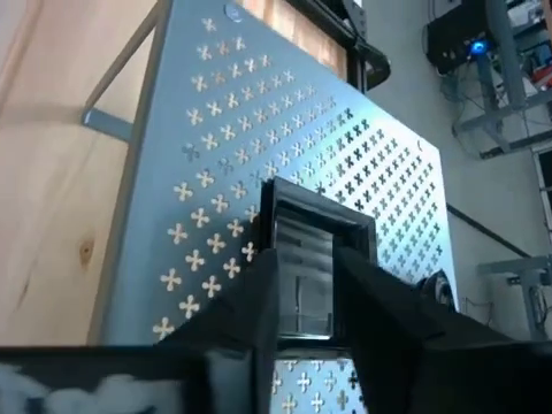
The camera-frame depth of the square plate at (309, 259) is 15.1 cm.
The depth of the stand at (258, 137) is 16.9 cm.
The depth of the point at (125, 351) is 3.5 cm.
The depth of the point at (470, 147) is 298.4 cm.
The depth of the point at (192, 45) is 15.8 cm.
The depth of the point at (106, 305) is 11.2 cm.
